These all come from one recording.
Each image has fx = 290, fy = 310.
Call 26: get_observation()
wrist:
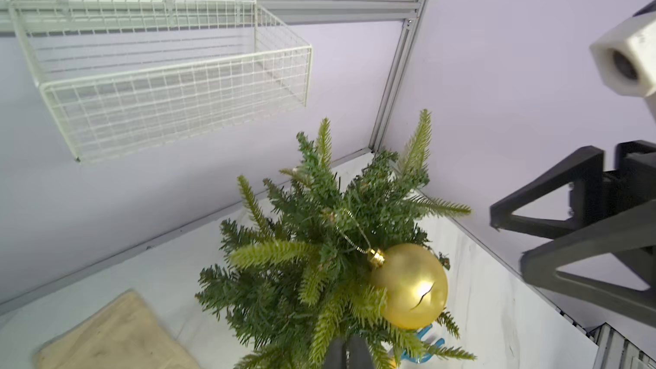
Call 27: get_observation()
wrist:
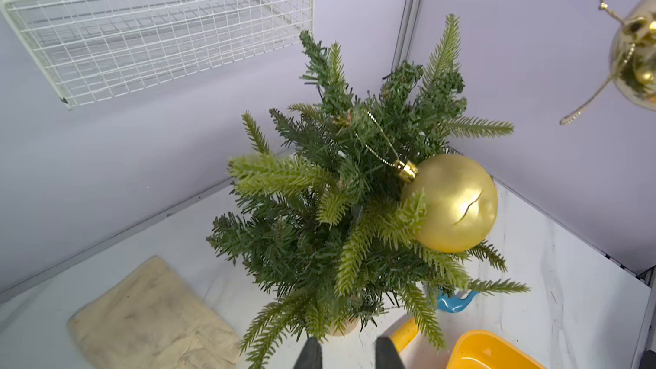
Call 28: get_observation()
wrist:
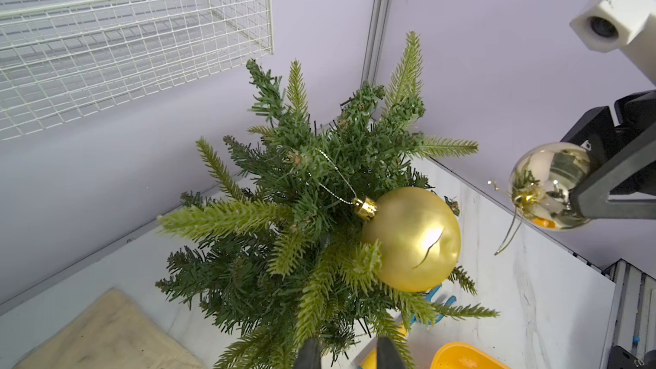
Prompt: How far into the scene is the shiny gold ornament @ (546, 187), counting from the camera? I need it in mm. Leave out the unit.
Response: 199

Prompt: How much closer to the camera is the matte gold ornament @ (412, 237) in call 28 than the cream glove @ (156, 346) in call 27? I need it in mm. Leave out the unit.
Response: 251

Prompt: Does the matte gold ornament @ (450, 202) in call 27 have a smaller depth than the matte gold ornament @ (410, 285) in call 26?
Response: Yes

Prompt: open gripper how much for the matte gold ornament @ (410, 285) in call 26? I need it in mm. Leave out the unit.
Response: 46

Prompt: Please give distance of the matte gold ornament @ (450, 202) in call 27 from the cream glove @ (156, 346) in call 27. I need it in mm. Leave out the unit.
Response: 454

